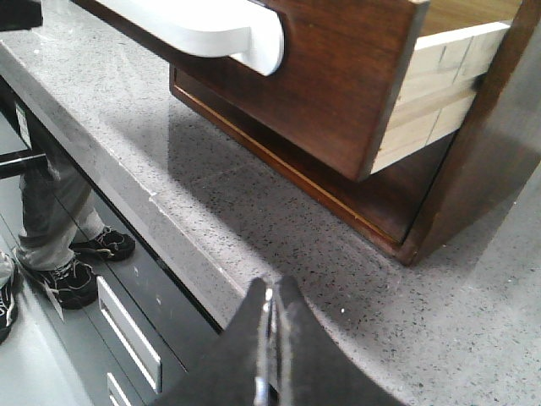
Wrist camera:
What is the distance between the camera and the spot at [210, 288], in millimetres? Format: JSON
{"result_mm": 298}

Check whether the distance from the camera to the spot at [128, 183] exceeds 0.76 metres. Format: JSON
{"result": false}

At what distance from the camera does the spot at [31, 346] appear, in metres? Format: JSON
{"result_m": 1.106}

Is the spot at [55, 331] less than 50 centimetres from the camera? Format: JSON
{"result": false}

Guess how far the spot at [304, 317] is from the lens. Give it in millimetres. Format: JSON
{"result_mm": 89}

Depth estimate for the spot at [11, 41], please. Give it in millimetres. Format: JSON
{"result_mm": 543}

